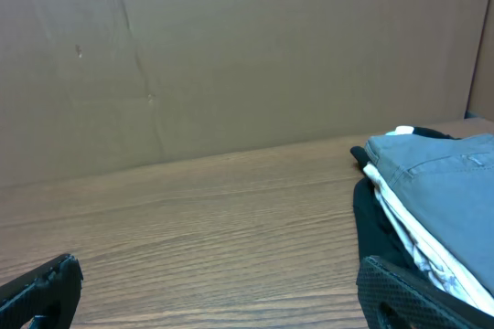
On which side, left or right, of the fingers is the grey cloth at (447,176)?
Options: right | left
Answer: right
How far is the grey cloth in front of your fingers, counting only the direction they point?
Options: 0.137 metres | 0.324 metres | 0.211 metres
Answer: 0.211 metres
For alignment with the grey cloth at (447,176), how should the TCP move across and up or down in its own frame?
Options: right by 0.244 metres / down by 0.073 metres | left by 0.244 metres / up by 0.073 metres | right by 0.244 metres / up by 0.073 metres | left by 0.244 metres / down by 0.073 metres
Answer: right by 0.244 metres / down by 0.073 metres
